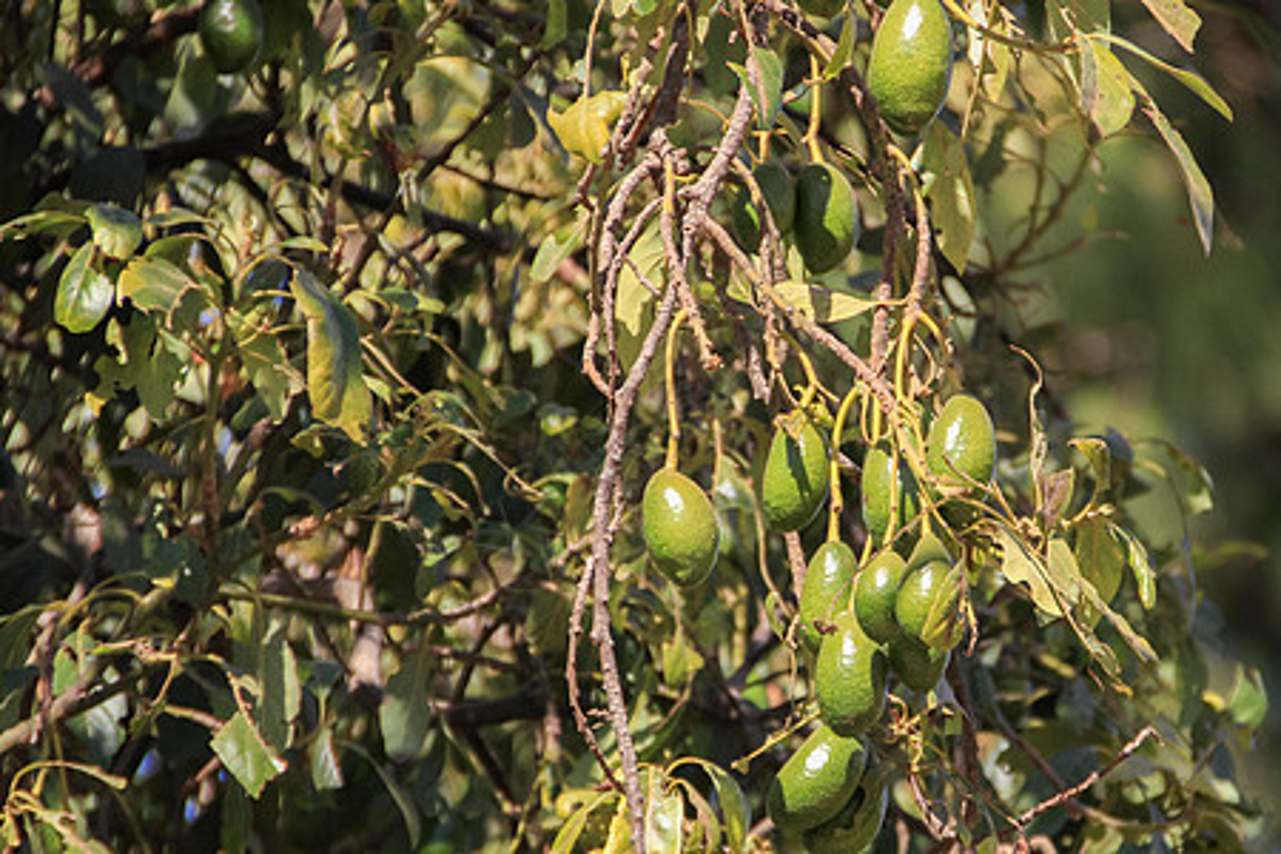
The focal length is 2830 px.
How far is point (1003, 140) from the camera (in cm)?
330.2
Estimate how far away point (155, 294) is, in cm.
253.2
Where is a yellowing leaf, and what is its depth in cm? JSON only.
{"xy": [824, 303], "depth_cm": 208.7}
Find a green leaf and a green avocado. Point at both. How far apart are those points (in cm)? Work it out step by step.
Green leaf: pixel (334, 357), depth: about 244.6 cm
Green avocado: pixel (849, 678), depth: about 199.9 cm
Offset in the image plane: about 47.7 cm
Depth offset = 244.6 - 199.9 = 44.7 cm
Total distance = sqrt(offset in the image plane^2 + depth offset^2) = sqrt(47.7^2 + 44.7^2) = 65.4 cm
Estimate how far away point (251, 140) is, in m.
3.185
